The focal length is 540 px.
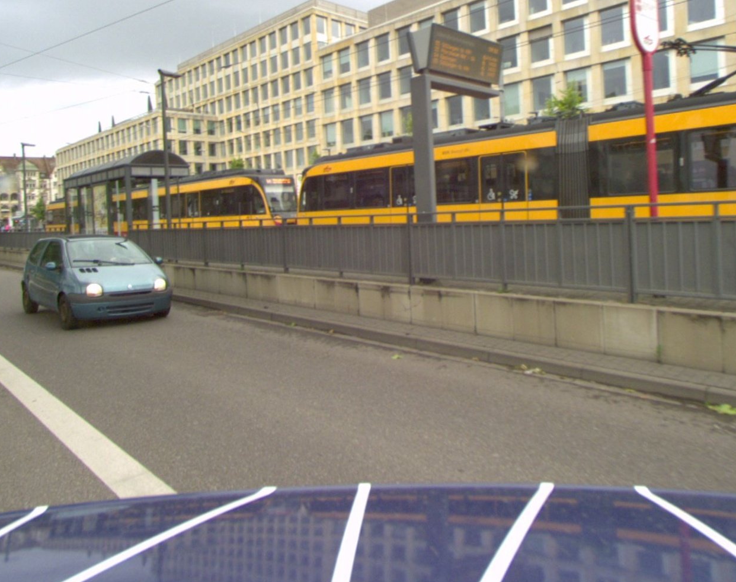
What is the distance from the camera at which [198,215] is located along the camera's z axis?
27711mm

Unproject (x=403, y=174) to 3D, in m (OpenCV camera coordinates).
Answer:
(1.20, -3.86, 17.40)

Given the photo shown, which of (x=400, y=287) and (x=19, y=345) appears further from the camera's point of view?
(x=19, y=345)

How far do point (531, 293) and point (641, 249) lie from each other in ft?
4.07

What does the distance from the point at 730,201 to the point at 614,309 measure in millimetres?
7723

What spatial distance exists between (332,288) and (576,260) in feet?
12.6

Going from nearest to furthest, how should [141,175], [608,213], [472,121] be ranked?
[608,213] → [141,175] → [472,121]

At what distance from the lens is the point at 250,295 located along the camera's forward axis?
9.89m

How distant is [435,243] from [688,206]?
308 inches

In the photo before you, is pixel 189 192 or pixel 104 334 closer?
pixel 104 334

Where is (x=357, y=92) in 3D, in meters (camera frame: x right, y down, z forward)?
(-1.01, -20.30, 52.82)

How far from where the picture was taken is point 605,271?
17.5 ft

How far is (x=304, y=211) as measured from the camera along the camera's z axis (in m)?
22.0

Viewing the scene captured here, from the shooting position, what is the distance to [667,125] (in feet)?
38.2

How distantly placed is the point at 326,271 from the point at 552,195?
7979 millimetres

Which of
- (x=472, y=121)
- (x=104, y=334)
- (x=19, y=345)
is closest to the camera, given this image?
(x=19, y=345)

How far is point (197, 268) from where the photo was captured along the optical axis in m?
12.3

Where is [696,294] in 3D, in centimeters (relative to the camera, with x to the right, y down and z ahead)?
(290, 1, 482)

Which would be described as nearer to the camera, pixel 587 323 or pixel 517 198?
pixel 587 323

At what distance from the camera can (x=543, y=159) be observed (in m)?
13.8

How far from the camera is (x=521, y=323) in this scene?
596cm

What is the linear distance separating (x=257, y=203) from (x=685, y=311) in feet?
69.3

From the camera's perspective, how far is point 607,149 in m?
12.6
